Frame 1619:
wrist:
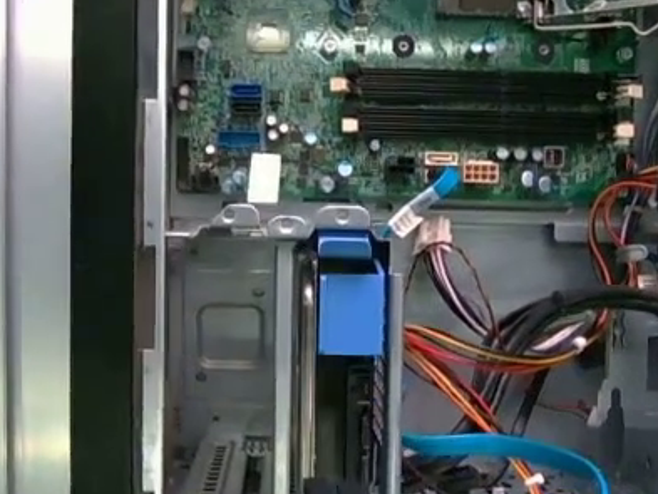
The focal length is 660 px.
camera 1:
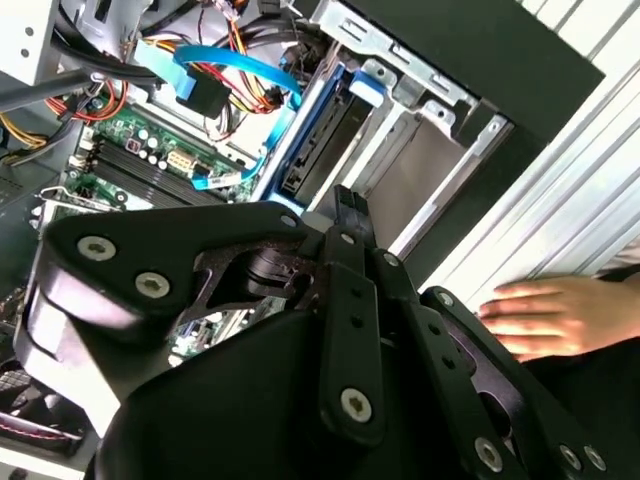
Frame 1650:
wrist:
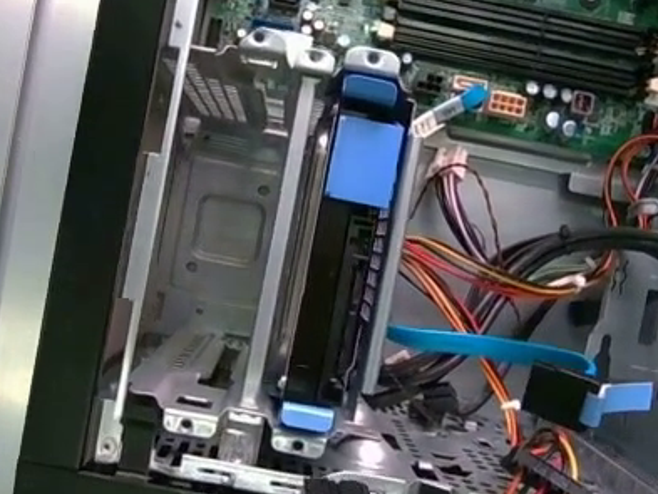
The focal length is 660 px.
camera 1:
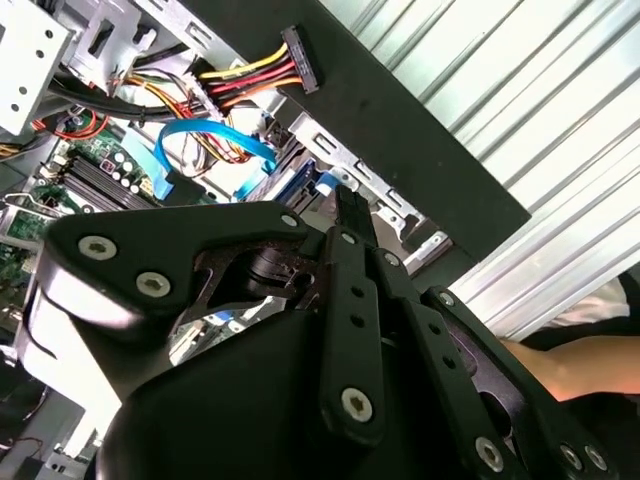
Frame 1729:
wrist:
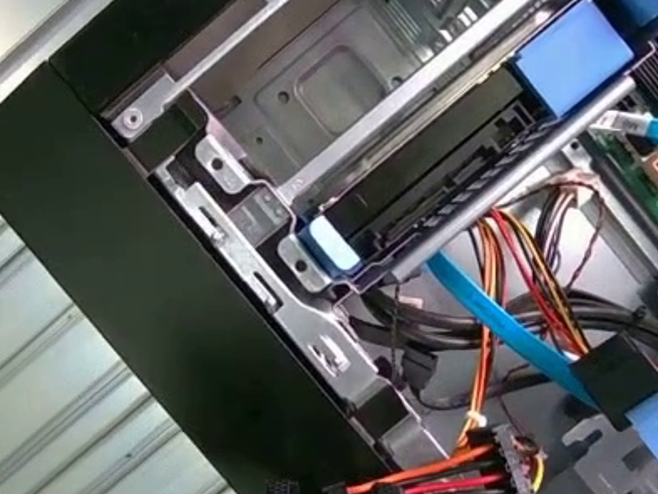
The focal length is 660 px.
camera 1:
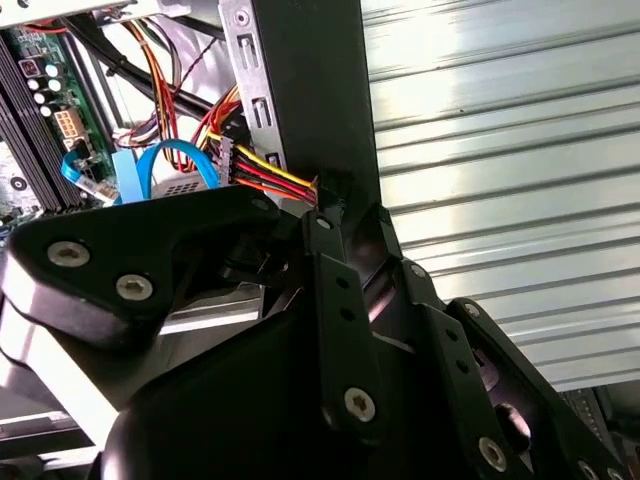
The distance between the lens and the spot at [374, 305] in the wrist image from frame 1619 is 21.4 cm.
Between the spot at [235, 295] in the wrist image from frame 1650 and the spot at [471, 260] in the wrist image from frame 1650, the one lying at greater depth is the spot at [235, 295] in the wrist image from frame 1650.
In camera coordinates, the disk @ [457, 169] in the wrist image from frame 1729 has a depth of 18.6 cm.
